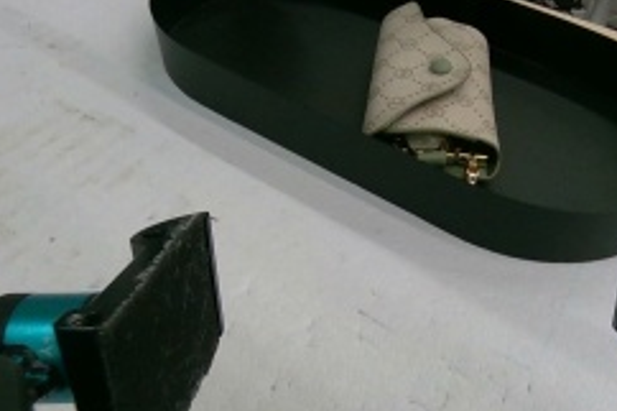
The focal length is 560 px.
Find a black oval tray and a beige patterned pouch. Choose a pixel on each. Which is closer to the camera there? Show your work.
Black oval tray: pixel (268, 34), depth ≈ 33.2 cm
Beige patterned pouch: pixel (429, 98), depth ≈ 24.5 cm
Comparison: 24.5 < 33.2
Closer: beige patterned pouch
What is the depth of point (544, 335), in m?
0.21
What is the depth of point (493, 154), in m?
0.25
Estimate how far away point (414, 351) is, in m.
0.20
